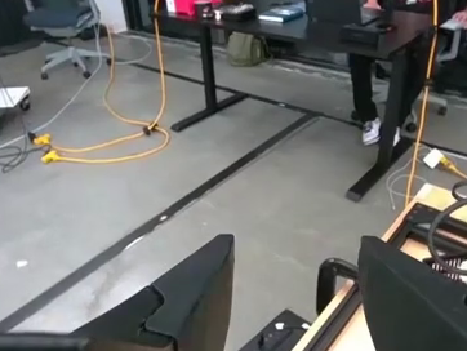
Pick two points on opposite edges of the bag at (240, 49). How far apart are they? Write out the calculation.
Actual size ≈ 38.0 cm
Edge pixels: (227, 49), (266, 49)
Size in pixels = 266 - 227 = 39 px
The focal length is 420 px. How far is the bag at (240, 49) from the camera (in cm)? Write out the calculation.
Depth = focal length * actual size / size in pixels = 420 * 38.0 / 39 = 409.2 cm
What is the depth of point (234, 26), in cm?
224.4
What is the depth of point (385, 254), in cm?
9.1
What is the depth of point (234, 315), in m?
1.63
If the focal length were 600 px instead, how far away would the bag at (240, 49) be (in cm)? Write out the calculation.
Depth = focal length * actual size / size in pixels = 600 * 38.0 / 39 = 584.6 cm
